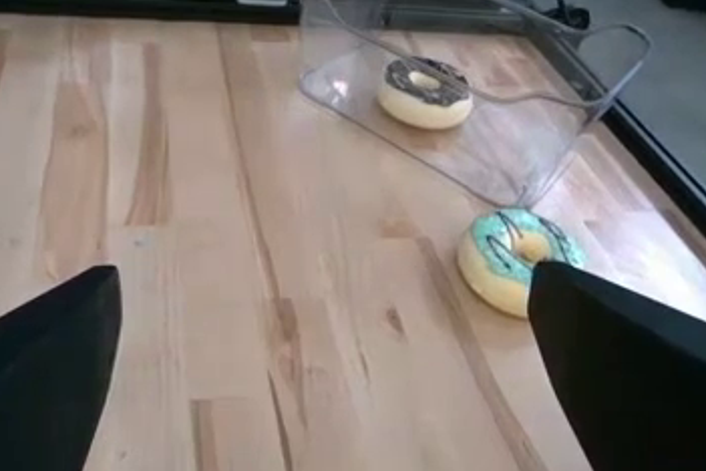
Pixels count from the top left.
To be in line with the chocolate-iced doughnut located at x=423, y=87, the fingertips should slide 9.7cm to the right.
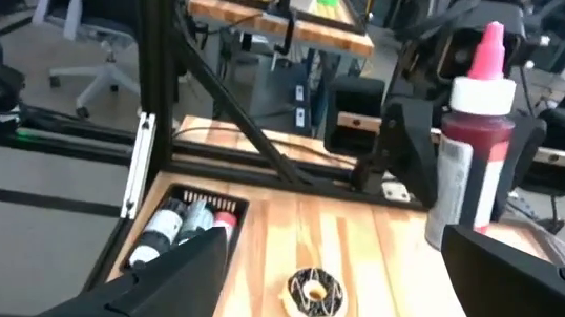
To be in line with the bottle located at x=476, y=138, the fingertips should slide 6.8cm to the right.
